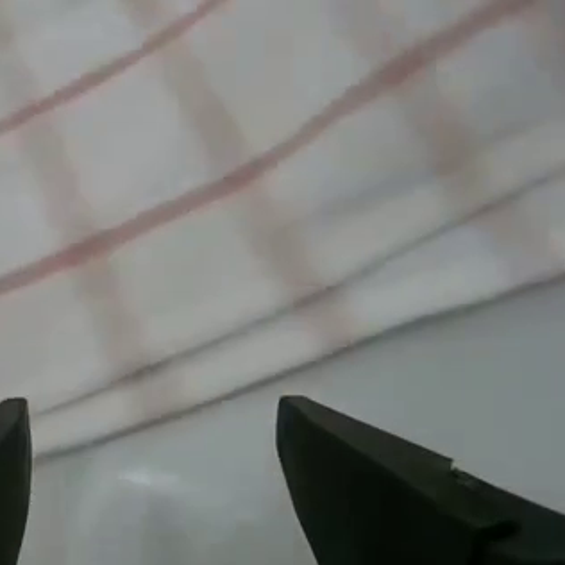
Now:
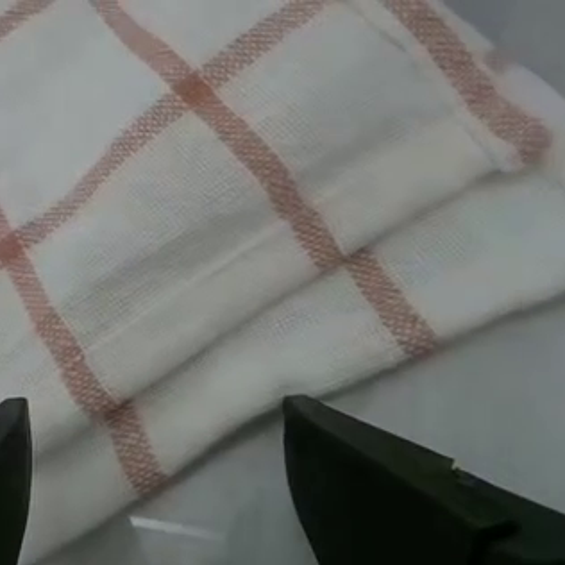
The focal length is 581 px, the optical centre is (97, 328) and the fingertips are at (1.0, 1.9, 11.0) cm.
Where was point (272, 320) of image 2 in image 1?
[438, 244]
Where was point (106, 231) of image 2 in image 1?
[317, 172]
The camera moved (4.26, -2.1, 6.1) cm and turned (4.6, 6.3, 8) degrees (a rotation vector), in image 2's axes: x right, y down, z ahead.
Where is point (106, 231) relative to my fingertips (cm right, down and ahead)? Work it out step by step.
Match in image 1: (317, 172)
Lens distortion: small
Without the rotation = (317, 172) rotated by (-4.6, -6.3, -8) degrees = (224, 202)
Shift in x = 224 − 106 = 118 px
Pixels from centre = 224 − 97 = 127 px
Depth = (focal length × move right − pixels from centre × move ahead) / shift = (581 × 4.26 − 127 × 6.1) / 118 = (2475.06 − 774.7) / 118 = 1700.36 / 118 = 14.4 cm
Right of the camera = (x − centre x) × depth / focal length = (106 − 97) × 14.4 / 581 = 0.2 cm
Down from the camera = (y − centre y) × depth / focal length = (231 − 328) × 14.4 / 581 = -2.4 cm
From the fingertips = (right, down, depth) − fingertips = (0.2, -2.4, 14.4) − (1.0, 1.9, 11.0) = (-0.8, -4.3, 3.4) cm
If I closed now, would that point be between the fingertips? no
